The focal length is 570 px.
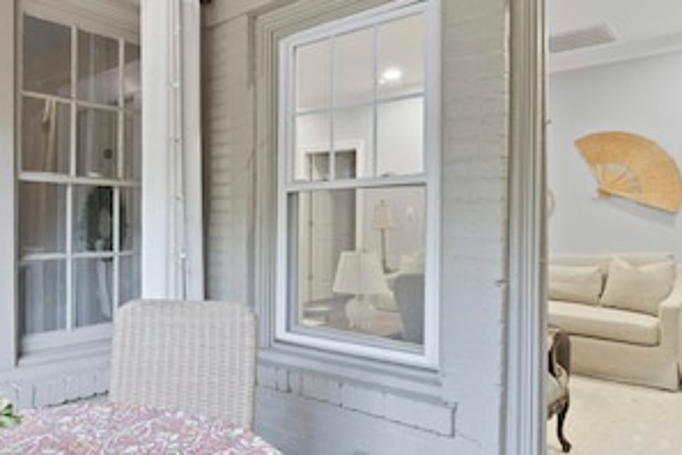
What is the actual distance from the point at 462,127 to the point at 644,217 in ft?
13.8

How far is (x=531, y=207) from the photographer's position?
2237 mm

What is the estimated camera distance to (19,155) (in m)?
2.36

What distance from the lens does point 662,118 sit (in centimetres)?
573

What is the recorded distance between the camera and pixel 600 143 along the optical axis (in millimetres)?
5940

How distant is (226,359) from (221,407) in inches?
6.3

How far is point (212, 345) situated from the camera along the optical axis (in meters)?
1.89

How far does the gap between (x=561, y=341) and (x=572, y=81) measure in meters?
3.62

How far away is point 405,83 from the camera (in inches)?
102

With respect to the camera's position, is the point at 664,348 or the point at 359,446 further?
the point at 664,348

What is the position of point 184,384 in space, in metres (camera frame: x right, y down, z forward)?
(-0.55, 0.54, 1.86)

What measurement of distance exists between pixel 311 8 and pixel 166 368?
183 cm

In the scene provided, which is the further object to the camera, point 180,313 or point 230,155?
point 230,155

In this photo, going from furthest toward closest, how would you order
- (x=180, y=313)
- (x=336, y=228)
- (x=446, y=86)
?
1. (x=336, y=228)
2. (x=446, y=86)
3. (x=180, y=313)

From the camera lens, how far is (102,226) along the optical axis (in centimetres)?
274

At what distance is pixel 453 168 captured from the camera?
2.32m

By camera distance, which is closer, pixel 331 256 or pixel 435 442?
pixel 435 442

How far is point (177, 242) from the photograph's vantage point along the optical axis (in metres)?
2.69

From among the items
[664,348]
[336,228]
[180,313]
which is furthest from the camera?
[664,348]

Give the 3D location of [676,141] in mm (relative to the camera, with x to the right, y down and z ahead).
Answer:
(2865, -745, 5696)

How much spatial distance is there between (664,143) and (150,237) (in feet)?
16.1

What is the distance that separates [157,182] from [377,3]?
1288 mm

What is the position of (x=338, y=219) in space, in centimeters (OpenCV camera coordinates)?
(-4, -3, 278)
